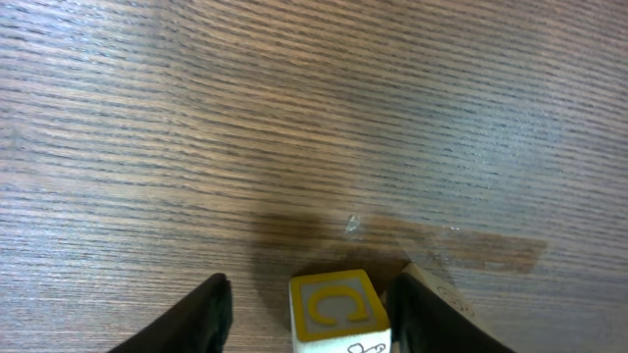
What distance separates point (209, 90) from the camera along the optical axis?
0.092 meters

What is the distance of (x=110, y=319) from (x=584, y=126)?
0.614 ft

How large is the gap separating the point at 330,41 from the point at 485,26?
0.049m

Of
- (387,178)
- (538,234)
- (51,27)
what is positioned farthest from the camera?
(538,234)

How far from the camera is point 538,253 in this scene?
0.444 feet

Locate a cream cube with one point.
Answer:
[439,287]

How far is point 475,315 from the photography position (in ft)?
0.391

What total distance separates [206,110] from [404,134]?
63mm

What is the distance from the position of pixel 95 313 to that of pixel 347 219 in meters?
0.096

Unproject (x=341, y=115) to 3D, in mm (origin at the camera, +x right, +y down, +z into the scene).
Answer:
(8, -20, 100)

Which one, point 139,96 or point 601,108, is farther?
point 601,108

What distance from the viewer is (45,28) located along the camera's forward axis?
0.264ft

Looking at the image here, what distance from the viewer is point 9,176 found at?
0.301 ft

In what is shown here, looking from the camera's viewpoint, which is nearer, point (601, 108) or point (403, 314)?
point (403, 314)

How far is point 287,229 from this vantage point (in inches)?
4.42

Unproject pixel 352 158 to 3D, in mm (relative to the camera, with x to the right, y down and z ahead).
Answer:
(12, -6, 106)

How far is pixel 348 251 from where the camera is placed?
4.71 inches

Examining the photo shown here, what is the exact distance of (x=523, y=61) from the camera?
0.103 meters
